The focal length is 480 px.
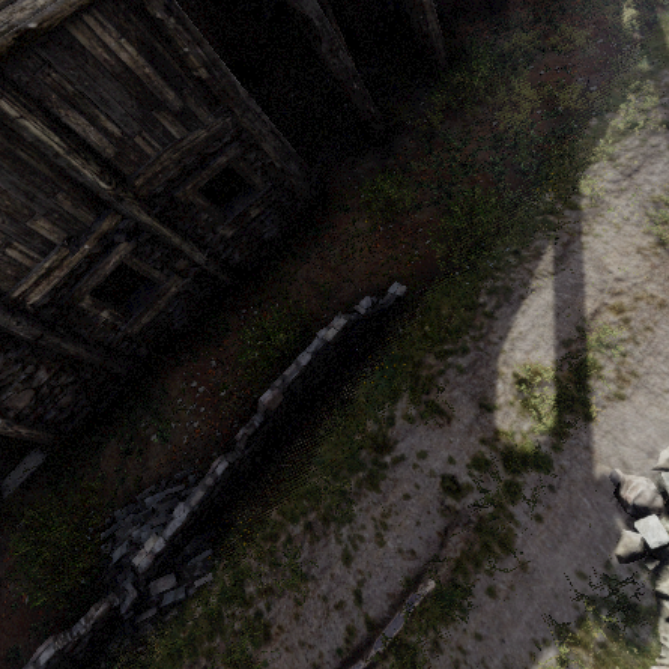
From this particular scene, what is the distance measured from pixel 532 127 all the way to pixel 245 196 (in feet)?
19.2

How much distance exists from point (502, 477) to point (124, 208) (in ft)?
22.4

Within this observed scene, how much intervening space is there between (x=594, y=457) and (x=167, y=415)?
6873mm

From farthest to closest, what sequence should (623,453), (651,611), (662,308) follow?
(662,308)
(623,453)
(651,611)

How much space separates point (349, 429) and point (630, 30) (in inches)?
393

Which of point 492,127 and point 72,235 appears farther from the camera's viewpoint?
point 492,127

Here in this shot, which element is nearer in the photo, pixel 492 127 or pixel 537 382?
pixel 537 382

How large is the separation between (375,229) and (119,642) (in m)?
7.56

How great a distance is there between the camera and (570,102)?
346 inches

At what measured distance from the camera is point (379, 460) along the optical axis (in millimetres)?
7103

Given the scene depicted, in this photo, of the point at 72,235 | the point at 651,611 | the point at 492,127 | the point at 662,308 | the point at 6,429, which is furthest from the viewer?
the point at 492,127

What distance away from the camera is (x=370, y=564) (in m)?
6.61

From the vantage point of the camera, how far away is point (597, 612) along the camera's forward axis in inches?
214

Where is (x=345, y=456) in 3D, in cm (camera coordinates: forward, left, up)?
(719, -18, -171)

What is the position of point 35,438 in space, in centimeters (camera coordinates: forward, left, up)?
(908, 519, -174)

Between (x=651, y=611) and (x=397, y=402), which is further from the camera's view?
(x=397, y=402)

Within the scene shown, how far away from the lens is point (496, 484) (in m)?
6.43

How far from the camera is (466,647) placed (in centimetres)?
582

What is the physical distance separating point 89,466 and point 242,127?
658 centimetres

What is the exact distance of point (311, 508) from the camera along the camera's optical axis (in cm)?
722

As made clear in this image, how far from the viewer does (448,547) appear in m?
6.35

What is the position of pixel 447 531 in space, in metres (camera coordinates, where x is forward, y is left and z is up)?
(6.44, -1.48, -2.49)

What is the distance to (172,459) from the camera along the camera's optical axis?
860 centimetres
